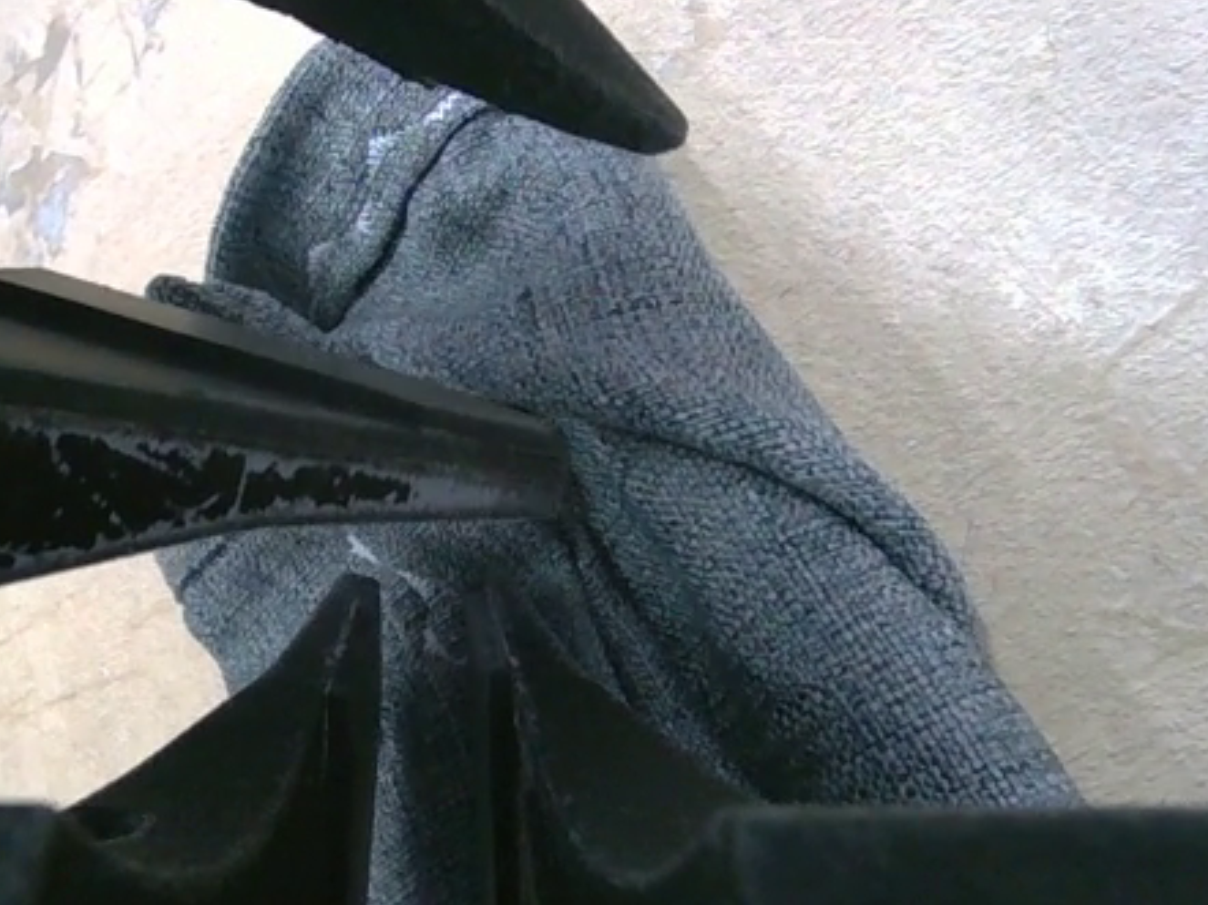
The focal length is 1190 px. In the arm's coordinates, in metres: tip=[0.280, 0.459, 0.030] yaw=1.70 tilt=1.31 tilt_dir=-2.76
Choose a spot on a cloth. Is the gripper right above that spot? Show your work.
Cloth: pixel (460, 244)
Going straight down, the gripper lands at: (424, 597)
Gap right in the image ≈ 0.012 m
Gap up in the image ≈ 0.044 m
Image right, in the arm's axes = (cos(yaw), sin(yaw)) = (cos(1.70), sin(1.70)) = (-0.129, 0.992)
Image up, in the arm's axes = (-sin(yaw), cos(yaw)) = (-0.992, -0.129)
Move = gap right · image right + gap up · image up = 0.012 · (-0.129, 0.992) + 0.044 · (-0.992, -0.129) = (-0.045, 0.006) m
New position = tip + move = (0.280, 0.459) + (-0.045, 0.006) = (0.235, 0.465) m
Length of the move = √((-0.045)² + 0.006²) = 0.045 m
Lined up (within 0.02 m)? 0.045 ≥ 0.02, so no
